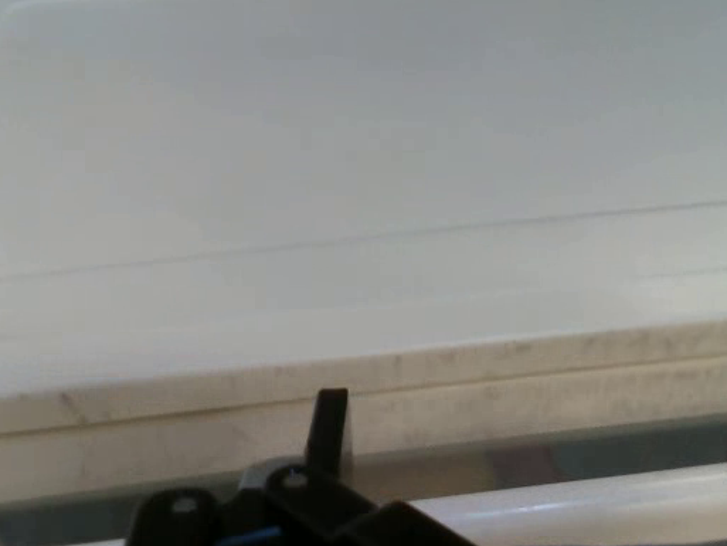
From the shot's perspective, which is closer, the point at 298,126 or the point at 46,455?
the point at 46,455

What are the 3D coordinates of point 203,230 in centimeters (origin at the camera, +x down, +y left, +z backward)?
(-1.5, 5.7, -30.9)

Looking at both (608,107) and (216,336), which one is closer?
(216,336)

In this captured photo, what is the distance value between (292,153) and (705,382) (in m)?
0.177

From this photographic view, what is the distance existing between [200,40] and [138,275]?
180mm

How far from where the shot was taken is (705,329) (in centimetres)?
27.4

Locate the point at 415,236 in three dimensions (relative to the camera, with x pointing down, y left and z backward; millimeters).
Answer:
(-13, -19, -305)

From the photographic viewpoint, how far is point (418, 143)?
1.157 ft

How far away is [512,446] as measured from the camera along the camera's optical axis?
29.0 cm

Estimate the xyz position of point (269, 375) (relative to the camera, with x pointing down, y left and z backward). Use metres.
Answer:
(0.031, 0.028, -0.258)

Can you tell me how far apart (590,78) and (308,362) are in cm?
21.5

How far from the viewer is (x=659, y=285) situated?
0.284m

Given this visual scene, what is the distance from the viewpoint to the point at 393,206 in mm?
320

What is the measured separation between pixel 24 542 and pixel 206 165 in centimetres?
15.0

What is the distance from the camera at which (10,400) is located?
0.249 meters

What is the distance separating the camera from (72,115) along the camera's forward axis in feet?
1.214

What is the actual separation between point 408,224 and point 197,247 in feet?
0.248

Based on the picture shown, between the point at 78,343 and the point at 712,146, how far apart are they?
0.833ft

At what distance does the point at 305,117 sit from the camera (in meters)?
0.370

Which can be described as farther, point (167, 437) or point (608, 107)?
point (608, 107)

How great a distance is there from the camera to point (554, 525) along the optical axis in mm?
230
